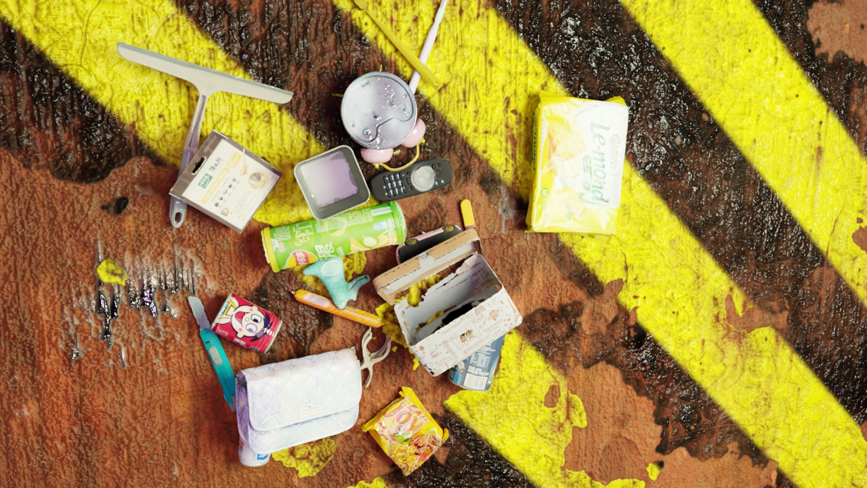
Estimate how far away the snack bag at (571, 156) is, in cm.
104.4
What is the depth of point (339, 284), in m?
1.00
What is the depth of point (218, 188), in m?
0.90
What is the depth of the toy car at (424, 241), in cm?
103.5
